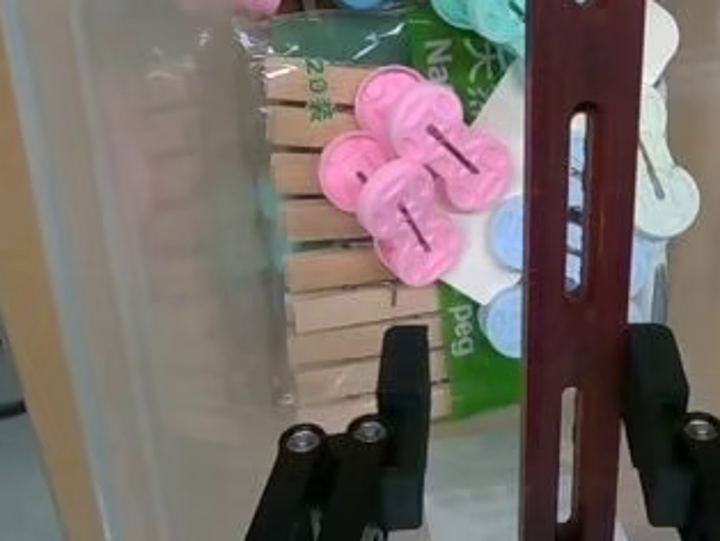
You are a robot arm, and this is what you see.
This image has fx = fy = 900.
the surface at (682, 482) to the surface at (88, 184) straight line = 11.6cm.
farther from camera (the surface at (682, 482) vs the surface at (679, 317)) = The surface at (679, 317).
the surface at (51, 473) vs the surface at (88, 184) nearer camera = The surface at (88, 184).
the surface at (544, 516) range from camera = 16.9cm.
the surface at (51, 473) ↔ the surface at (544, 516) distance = 26.0cm.
